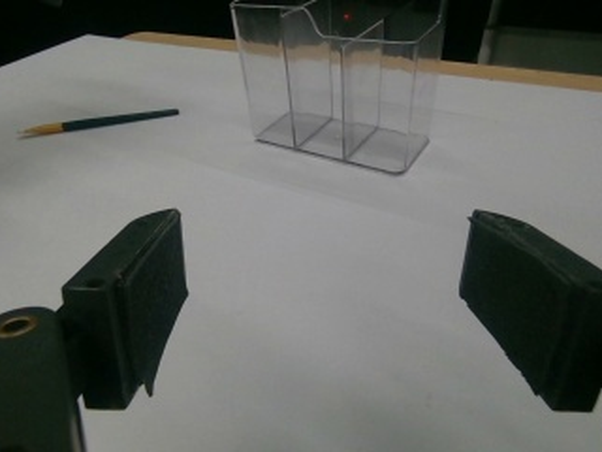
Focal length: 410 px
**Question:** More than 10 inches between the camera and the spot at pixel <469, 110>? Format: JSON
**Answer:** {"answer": true}

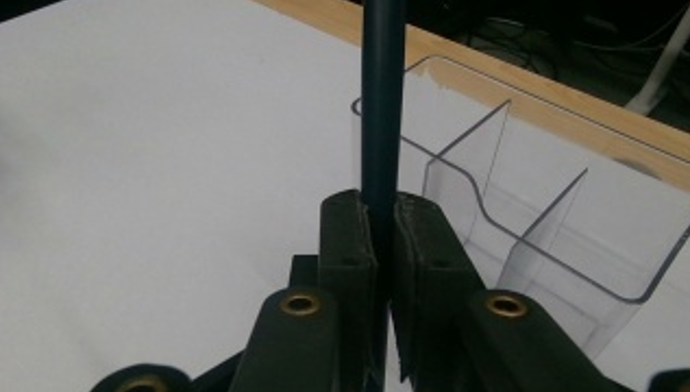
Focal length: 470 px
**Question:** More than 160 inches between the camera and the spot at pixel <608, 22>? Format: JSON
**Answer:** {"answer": false}

